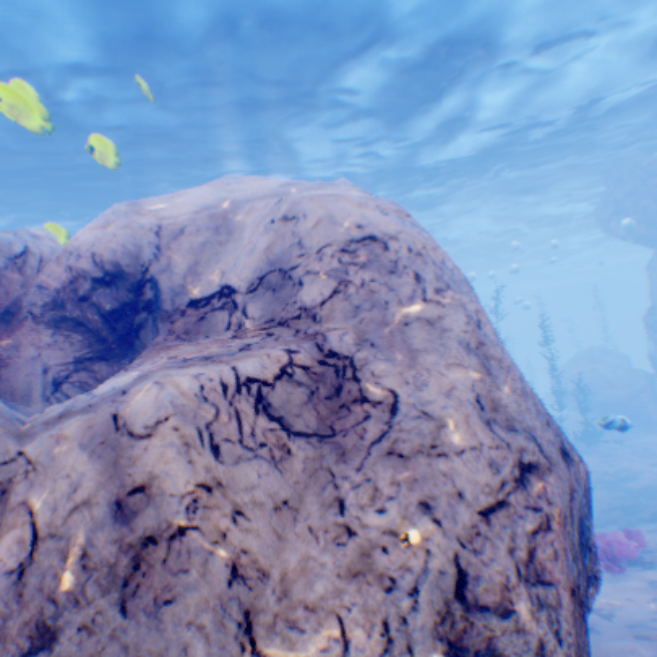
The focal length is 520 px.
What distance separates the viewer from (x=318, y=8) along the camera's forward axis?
42.7 feet

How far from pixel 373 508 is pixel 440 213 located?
30.9m

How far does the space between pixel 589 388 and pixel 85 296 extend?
92.3ft

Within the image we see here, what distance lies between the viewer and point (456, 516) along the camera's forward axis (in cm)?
305

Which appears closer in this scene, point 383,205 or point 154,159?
point 383,205

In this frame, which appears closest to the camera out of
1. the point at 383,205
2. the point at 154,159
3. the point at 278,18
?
the point at 383,205

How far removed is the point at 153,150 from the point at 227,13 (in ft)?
23.4

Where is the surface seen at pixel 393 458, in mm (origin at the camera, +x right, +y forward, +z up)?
(391, 3295, -825)

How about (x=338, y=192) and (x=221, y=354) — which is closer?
(x=221, y=354)

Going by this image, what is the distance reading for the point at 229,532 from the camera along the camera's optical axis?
2.88m

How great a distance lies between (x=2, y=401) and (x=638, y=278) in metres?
91.4

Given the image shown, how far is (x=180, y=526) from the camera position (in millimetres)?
2768

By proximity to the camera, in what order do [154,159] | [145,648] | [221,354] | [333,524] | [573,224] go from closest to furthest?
[145,648] < [333,524] < [221,354] < [154,159] < [573,224]

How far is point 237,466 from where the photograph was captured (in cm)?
315

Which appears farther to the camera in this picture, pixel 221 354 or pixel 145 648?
pixel 221 354

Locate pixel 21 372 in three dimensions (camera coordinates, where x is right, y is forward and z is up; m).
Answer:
(-3.13, 4.92, -0.45)

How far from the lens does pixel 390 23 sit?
1409 centimetres

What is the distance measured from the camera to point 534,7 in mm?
14614

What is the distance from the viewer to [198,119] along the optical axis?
55.6 feet

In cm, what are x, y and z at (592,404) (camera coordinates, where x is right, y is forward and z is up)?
(1320, 2807, -399)

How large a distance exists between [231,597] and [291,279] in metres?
2.72

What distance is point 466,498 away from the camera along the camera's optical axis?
10.4 ft

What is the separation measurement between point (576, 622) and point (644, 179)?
2898cm
